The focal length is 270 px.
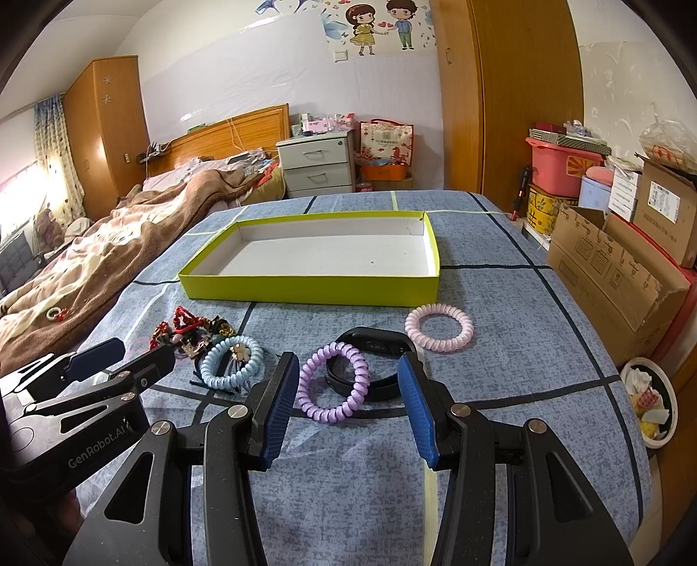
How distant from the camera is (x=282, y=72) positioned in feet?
4.521

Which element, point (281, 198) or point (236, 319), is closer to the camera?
point (236, 319)

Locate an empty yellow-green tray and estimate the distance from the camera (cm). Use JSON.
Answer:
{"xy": [304, 293], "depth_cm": 24.0}

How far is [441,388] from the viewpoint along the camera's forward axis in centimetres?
9.0

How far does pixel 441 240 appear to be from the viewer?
1.066 feet

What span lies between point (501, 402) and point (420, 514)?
89 mm

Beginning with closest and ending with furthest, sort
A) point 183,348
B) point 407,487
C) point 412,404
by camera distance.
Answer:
point 412,404, point 407,487, point 183,348

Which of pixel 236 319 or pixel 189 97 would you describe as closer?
pixel 236 319

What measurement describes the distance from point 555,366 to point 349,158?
141.5 cm

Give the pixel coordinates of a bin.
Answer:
[649, 402]

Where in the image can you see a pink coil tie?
(437, 327)

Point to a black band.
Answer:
[375,341]

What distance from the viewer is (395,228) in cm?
34.0

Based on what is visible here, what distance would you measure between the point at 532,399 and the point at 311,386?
0.511 ft

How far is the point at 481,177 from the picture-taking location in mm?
974

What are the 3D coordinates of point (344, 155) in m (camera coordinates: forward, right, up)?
(1.302, -0.010, 0.731)

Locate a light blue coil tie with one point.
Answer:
(218,369)

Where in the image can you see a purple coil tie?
(333, 381)

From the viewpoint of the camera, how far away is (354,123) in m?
1.480

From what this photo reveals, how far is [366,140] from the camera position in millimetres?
1505

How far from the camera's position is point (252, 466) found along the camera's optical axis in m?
0.062

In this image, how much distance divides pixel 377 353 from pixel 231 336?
12.9cm

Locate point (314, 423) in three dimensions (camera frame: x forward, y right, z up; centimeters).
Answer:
(15.3, -2.0, -8.2)
